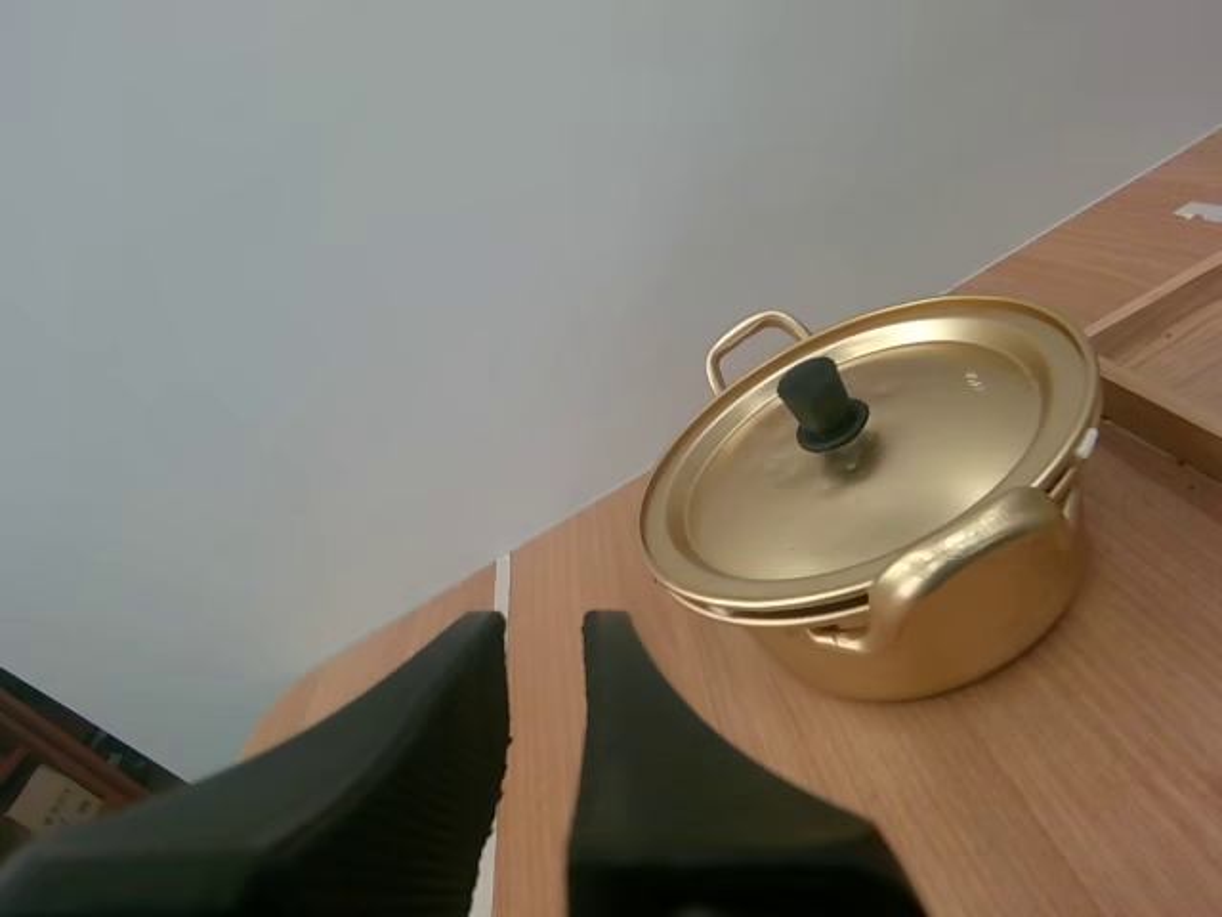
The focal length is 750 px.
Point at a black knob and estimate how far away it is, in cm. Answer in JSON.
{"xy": [823, 405], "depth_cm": 25.8}
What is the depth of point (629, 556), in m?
0.430
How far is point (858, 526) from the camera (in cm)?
22.8
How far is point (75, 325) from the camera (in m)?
0.415
